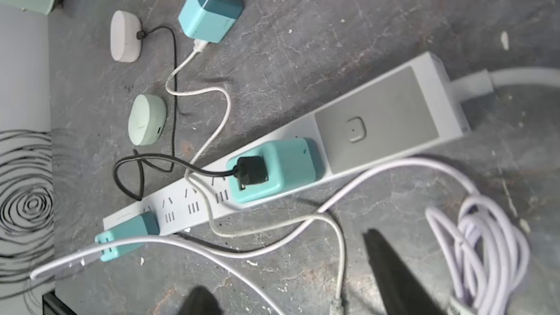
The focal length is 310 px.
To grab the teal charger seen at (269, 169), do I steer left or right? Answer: Left.
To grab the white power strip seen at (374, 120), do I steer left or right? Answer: Right.
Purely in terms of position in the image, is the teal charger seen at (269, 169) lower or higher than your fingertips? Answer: In the image, the teal charger seen at (269, 169) appears higher than the fingertips.
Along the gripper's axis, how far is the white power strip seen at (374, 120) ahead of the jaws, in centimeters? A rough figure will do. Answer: It's 11 cm.
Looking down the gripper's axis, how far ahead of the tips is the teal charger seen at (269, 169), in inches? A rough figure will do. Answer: Approximately 4 in.
